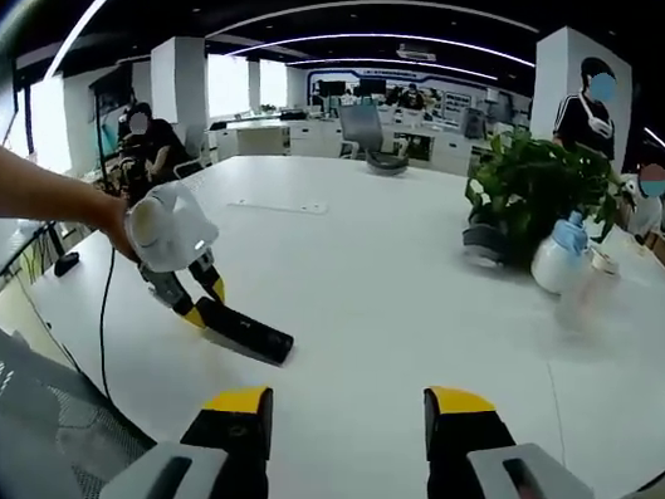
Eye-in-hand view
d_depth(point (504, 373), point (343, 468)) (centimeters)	7.4
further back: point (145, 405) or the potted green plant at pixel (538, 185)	potted green plant at pixel (538, 185)
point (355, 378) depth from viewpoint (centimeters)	27.3
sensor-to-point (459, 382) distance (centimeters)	25.7
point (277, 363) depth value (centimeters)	29.0
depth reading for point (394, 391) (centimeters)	25.6
